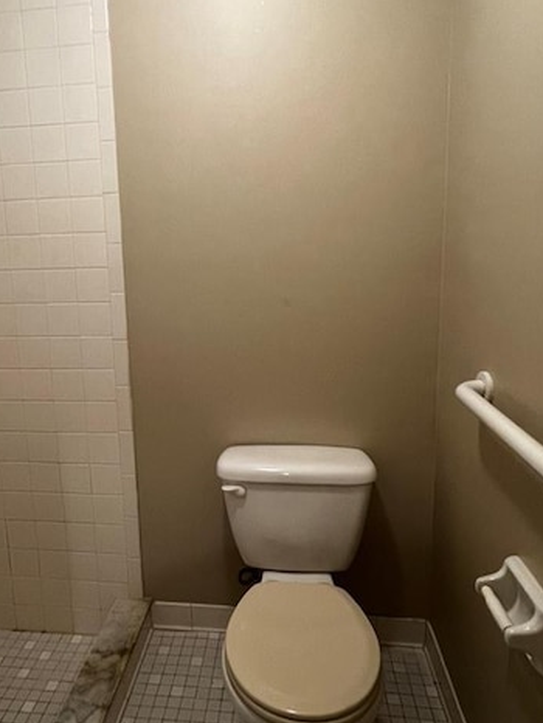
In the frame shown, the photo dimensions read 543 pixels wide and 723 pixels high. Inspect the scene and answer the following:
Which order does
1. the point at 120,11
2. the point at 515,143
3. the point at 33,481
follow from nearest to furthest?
the point at 515,143, the point at 120,11, the point at 33,481

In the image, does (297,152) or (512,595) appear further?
(297,152)

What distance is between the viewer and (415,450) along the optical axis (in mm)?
1530

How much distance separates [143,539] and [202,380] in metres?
0.59

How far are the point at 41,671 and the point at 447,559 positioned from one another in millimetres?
1285

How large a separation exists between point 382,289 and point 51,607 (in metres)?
1.52

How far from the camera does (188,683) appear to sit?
148cm

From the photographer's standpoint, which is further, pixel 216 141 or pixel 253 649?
pixel 216 141

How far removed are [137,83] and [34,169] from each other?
395 millimetres

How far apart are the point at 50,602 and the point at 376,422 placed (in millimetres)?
1257

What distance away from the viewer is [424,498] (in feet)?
5.16

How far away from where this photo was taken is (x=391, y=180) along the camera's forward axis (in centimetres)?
134

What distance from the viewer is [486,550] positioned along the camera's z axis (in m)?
1.18

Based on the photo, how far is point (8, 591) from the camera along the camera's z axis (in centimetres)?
162

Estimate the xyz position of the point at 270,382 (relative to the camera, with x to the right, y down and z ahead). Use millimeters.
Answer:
(-19, 53, 1473)

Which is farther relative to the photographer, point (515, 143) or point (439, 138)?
point (439, 138)

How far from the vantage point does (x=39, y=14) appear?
121 centimetres

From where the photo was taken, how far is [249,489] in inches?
54.5

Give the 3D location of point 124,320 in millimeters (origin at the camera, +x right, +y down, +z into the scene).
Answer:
(-466, -135, 1431)

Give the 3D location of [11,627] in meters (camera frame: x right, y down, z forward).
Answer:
(-0.93, 0.92, 1.66)

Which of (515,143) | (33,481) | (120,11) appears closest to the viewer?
(515,143)

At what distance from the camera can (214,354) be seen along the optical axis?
1455 millimetres

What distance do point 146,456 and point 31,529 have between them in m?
0.48
